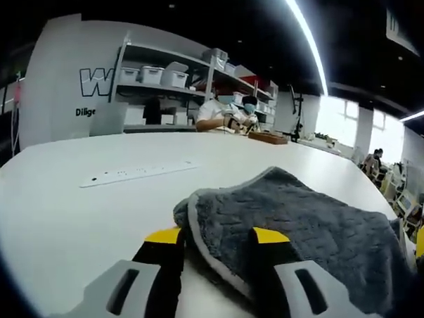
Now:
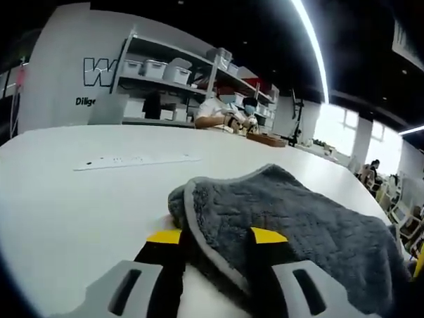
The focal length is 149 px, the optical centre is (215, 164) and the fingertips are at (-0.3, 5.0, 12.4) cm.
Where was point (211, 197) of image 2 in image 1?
[214, 208]
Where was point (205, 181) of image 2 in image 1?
[208, 192]
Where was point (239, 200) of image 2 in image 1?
[241, 208]
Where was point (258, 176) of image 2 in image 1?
[260, 181]
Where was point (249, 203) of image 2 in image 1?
[252, 211]
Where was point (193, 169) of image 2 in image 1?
[196, 177]
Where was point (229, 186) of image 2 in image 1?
[231, 194]
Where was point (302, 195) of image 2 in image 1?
[304, 196]
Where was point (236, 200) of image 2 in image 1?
[238, 209]
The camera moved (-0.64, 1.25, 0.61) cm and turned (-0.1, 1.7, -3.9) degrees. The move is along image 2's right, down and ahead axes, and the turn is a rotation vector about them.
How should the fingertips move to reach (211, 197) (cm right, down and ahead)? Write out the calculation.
In image 1: (214, 208)
Lens distortion: too large to triangulate
Estimated depth ≈ 14.2 cm
Right of the camera = (x - centre x) * depth / focal length = (211 - 215) * 14.2 / 149 = -0.4 cm
Down from the camera = (y - centre y) * depth / focal length = (197 - 164) * 14.2 / 149 = 3.1 cm
Offset = (right, down, depth) - fingertips = (-0.4, 3.1, 14.2) - (-0.3, 5.0, 12.4) = (-0.1, -1.9, 1.8) cm
If I closed now, would that point be between the fingertips? no
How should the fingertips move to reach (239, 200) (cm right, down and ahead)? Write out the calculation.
In image 1: (241, 208)
Lens distortion: small
Without the rotation = (241, 208) rotated by (0.1, -1.7, 3.9) degrees = (233, 209)
Shift in y = 209 - 200 = 9 px, too small to triangulate
Estimated depth ≈ 15.8 cm
Right of the camera = (x - centre x) * depth / focal length = (239 - 215) * 15.8 / 149 = 2.5 cm
Down from the camera = (y - centre y) * depth / focal length = (200 - 164) * 15.8 / 149 = 3.8 cm
Offset = (right, down, depth) - fingertips = (2.5, 3.8, 15.8) - (-0.3, 5.0, 12.4) = (2.8, -1.2, 3.4) cm
If I closed now, would that point be between the fingertips? no
